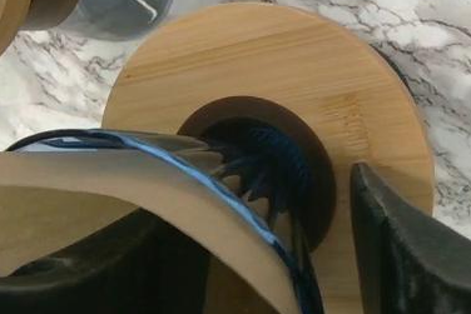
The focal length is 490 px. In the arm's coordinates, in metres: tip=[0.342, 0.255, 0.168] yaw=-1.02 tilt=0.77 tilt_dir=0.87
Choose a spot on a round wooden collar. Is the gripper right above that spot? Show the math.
Round wooden collar: pixel (273, 75)
Spot straight below the gripper: (293, 165)
Gap right in the picture ≈ -0.006 m
Gap up in the picture ≈ 0.029 m
Picture right, in the arm's axes = (cos(yaw), sin(yaw)) = (cos(-1.02), sin(-1.02)) = (0.523, -0.852)
Picture up, in the arm's axes = (-sin(yaw), cos(yaw)) = (0.852, 0.523)
Move = gap right * picture right + gap up * picture up = -0.006 * (0.523, -0.852) + 0.029 * (0.852, 0.523) = (0.022, 0.020) m
Target = tip + move = (0.342, 0.255) + (0.022, 0.020) = (0.364, 0.275) m
Length of the move = sqrt(0.022^2 + 0.020^2) = 0.030 m
Lined up (within 0.02 m)? 0.030 >= 0.02, so no
